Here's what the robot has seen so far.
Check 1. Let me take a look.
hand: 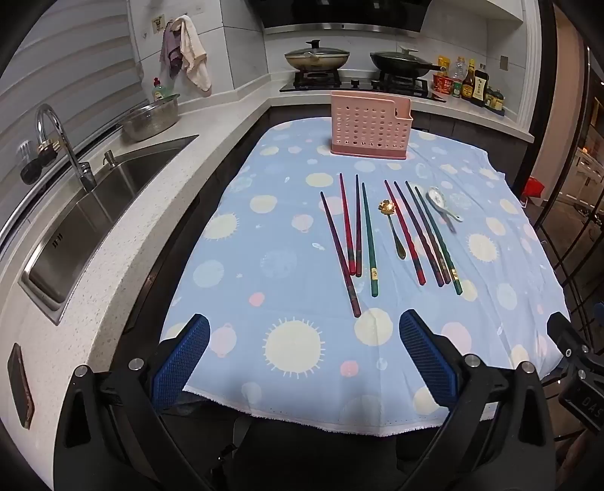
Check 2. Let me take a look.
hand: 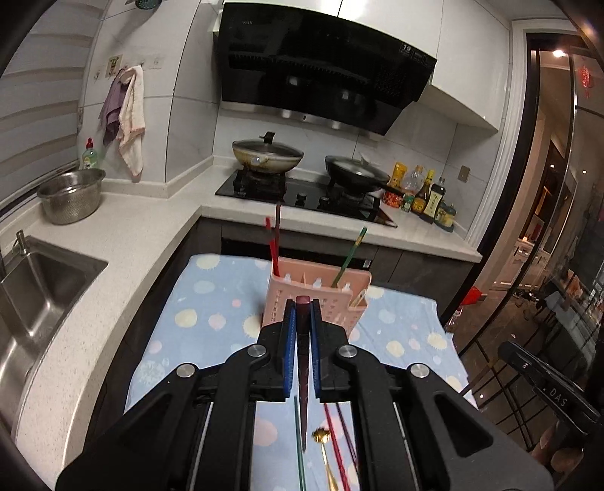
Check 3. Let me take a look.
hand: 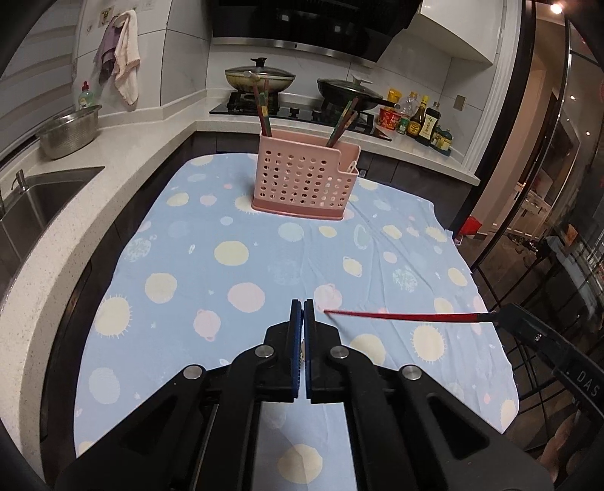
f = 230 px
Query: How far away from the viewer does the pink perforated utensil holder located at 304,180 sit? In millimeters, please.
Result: 398
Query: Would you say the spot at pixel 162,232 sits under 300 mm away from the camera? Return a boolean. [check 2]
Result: False
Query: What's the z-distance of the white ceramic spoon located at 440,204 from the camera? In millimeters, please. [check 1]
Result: 374
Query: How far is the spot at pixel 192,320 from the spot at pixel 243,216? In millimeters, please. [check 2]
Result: 434
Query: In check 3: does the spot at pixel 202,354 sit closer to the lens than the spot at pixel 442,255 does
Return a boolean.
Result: True
